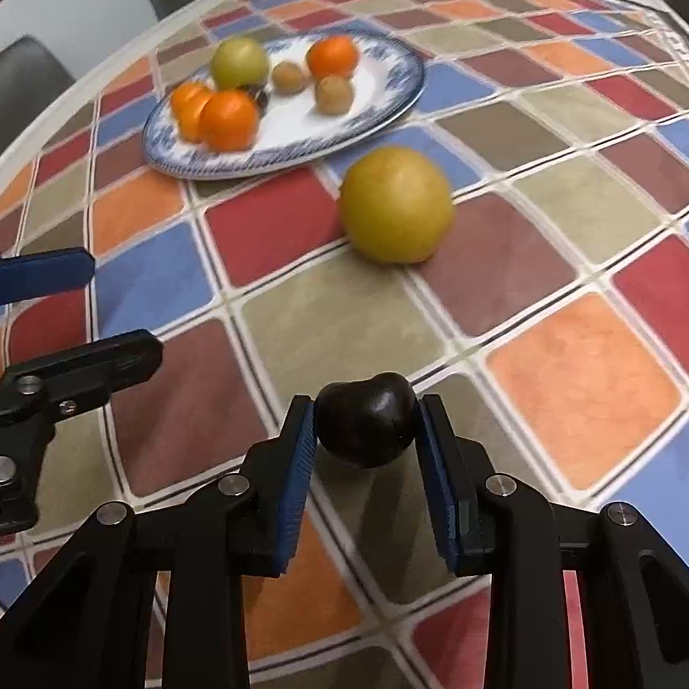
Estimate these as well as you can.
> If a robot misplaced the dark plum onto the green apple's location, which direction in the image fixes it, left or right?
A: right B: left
A: right
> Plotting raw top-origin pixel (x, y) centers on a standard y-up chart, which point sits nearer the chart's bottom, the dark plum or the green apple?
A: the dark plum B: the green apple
B: the green apple
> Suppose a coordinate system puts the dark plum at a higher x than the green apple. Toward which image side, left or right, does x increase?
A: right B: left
A: right
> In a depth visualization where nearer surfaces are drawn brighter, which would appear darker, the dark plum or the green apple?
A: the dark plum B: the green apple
B: the green apple
